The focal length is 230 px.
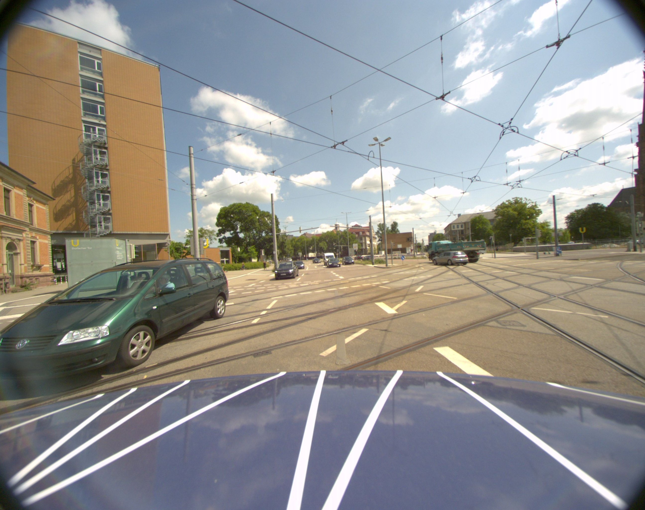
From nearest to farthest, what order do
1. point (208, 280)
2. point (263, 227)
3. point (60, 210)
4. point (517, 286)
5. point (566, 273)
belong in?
point (208, 280) → point (517, 286) → point (566, 273) → point (60, 210) → point (263, 227)

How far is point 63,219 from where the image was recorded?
112 ft

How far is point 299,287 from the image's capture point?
1379 centimetres

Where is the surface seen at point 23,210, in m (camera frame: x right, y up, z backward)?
(-29.13, 4.57, -21.99)

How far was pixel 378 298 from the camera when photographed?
910 centimetres

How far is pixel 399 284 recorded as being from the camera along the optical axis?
512 inches

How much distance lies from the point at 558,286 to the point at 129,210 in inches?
2074

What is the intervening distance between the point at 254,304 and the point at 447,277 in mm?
12608

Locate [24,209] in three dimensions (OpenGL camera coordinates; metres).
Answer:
(-29.11, 4.68, -22.02)

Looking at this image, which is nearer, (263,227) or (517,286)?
(517,286)

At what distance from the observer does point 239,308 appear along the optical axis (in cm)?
854

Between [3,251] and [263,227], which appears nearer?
[3,251]

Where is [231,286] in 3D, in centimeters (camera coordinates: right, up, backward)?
(-751, -234, -1836)

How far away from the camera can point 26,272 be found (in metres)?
21.5

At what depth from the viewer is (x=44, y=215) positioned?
27.0m

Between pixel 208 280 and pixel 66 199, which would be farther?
pixel 66 199

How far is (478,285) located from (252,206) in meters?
67.1

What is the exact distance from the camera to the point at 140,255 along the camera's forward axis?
42442mm

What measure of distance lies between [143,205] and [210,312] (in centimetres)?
4524

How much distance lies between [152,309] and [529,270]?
2308 centimetres

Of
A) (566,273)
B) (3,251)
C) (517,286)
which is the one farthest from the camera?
(3,251)

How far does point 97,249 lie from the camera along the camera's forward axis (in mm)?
17983

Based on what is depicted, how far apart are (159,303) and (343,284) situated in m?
10.8
